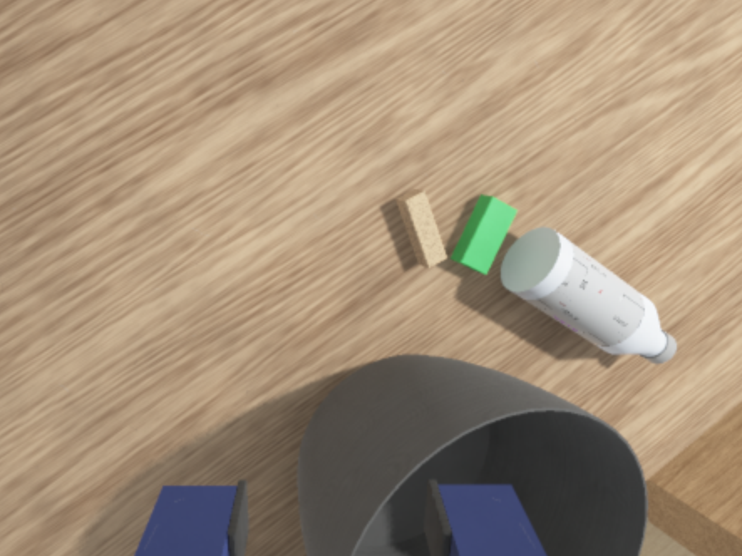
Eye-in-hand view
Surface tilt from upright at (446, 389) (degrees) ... 5 deg
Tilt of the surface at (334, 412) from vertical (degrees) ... 13 deg
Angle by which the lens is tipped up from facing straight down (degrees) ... 27 deg
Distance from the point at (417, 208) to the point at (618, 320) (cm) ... 19 centimetres
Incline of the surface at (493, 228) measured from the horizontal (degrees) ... 0 deg
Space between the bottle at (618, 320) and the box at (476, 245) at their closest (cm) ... 2 centimetres
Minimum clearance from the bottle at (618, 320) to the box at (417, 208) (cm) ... 6 centimetres
